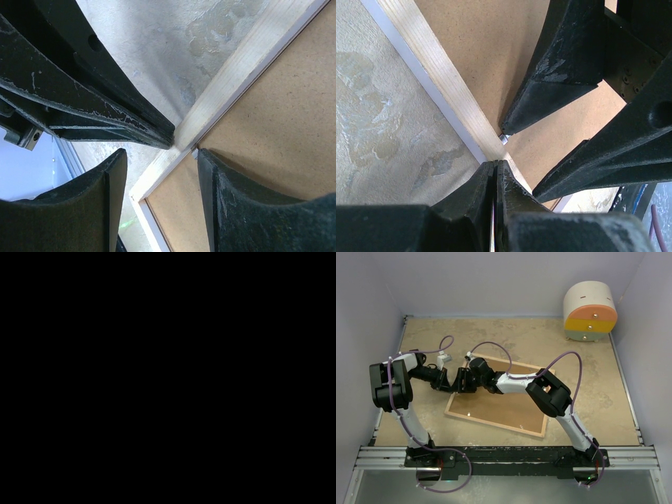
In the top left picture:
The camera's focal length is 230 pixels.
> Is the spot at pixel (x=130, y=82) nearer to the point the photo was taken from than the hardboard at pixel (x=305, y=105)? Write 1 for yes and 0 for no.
0
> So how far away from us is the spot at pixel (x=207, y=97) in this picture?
About 130 millimeters.
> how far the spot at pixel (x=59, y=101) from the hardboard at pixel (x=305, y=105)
About 110 millimeters.
